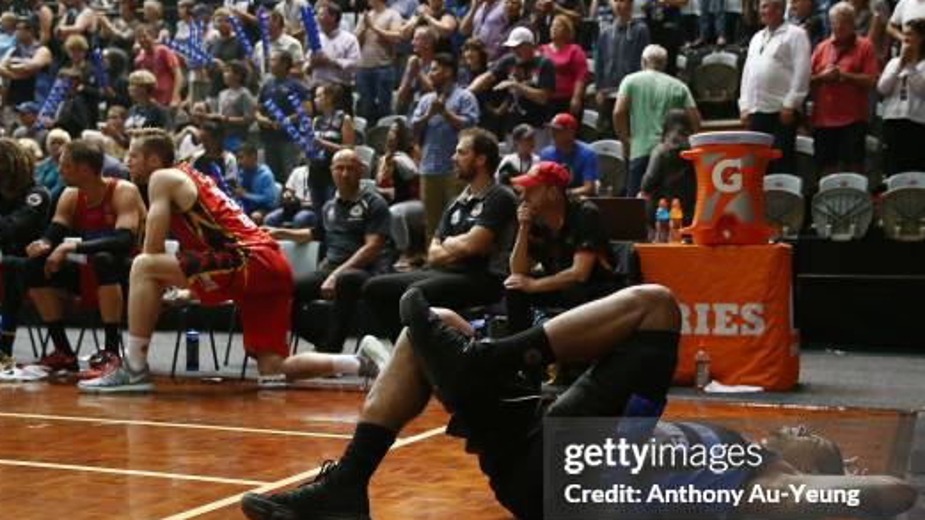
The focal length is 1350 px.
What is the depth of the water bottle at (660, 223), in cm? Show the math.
Edge pixels: (662, 199), (660, 242)
Actual size ≈ 28.8 cm
Apparent size = √((662 - 660)² + (242 - 199)²) = 43 px
Depth = focal length · actual size / apparent size = 1350 · 28.8 / 43 = 904.2 cm
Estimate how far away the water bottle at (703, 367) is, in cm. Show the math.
Edge pixels: (702, 348), (702, 391)
Actual size ≈ 26.2 cm
Apparent size = 391 - 348 = 43 px
Depth = focal length · actual size / apparent size = 1350 · 26.2 / 43 = 822.6 cm
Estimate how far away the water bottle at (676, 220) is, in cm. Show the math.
Edge pixels: (676, 198), (675, 242)
Actual size ≈ 29.8 cm
Apparent size = √((676 - 675)² + (242 - 198)²) = 44 px
Depth = focal length · actual size / apparent size = 1350 · 29.8 / 44 = 914.3 cm
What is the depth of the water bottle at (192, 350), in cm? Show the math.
Edge pixels: (192, 329), (192, 371)
Actual size ≈ 30.1 cm
Apparent size = 371 - 329 = 42 px
Depth = focal length · actual size / apparent size = 1350 · 30.1 / 42 = 967.5 cm
